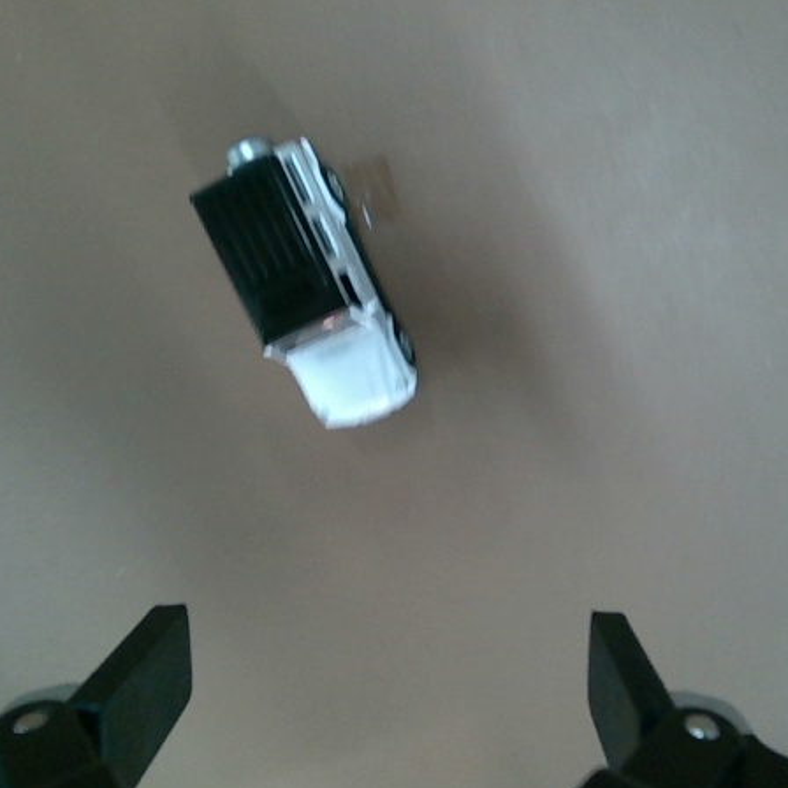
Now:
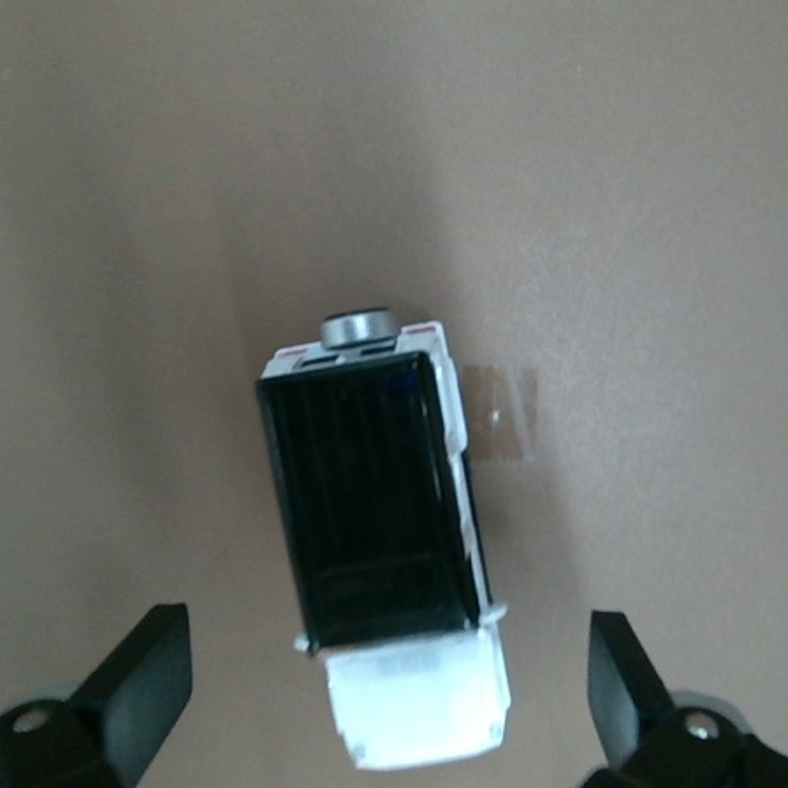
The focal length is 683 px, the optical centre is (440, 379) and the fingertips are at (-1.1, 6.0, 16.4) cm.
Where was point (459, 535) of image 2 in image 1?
[327, 260]
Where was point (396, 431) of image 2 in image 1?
[272, 203]
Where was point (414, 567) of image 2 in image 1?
[300, 281]
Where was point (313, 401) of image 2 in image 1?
[220, 201]
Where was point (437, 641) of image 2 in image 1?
[345, 335]
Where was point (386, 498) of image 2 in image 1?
[276, 244]
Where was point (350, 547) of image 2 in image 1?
[264, 279]
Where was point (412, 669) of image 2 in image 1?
[338, 355]
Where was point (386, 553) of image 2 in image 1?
[282, 274]
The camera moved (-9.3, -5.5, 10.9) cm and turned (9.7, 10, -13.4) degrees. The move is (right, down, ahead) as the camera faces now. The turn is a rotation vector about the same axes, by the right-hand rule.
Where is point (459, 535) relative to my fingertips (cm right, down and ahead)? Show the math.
In image 1: (327, 260)
Lens distortion: small
Without the rotation = (327, 260) rotated by (-9.7, -10, 13.4) degrees = (222, 336)
Parallax in x = 222 - 459 = -237 px
Pixels from centre = 222 - 440 = -218 px
Depth = (focal length × move right - pixels from centre × move ahead) / parallax = (683 × (-9.3) - (-218) × 10.9) / (-237) = (-6351.9 - (-2376.2)) / (-237) = -3975.7 / (-237) = 16.8 cm
Right of the camera = (x - centre x) × depth / focal length = (459 - 440) × 16.8 / 683 = 0.5 cm
Down from the camera = (y - centre y) × depth / focal length = (535 - 379) × 16.8 / 683 = 3.8 cm
From the fingertips = (right, down, depth) - fingertips = (0.5, 3.8, 16.8) - (-1.1, 6.0, 16.4) = (1.6, -2.2, 0.4) cm
Would the fingertips close on that exact spot? no
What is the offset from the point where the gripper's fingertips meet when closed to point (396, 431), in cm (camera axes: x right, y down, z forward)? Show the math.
In image 1: (272, 203)
Lens distortion: small
Without the rotation = (272, 203) rotated by (-9.7, -10, 13.4) degrees = (182, 267)
Parallax in x = 182 - 396 = -214 px
Pixels from centre = 182 - 440 = -258 px
Depth = (focal length × move right - pixels from centre × move ahead) / parallax = (683 × (-9.3) - (-258) × 10.9) / (-214) = (-6351.9 - (-2812.2)) / (-214) = -3539.7 / (-214) = 16.5 cm
Right of the camera = (x - centre x) × depth / focal length = (396 - 440) × 16.5 / 683 = -1.1 cm
Down from the camera = (y - centre y) × depth / focal length = (431 - 379) × 16.5 / 683 = 1.3 cm
From the fingertips = (right, down, depth) - fingertips = (-1.1, 1.3, 16.5) - (-1.1, 6.0, 16.4) = (0.0, -4.7, 0.1) cm
Would the fingertips close on that exact spot? no
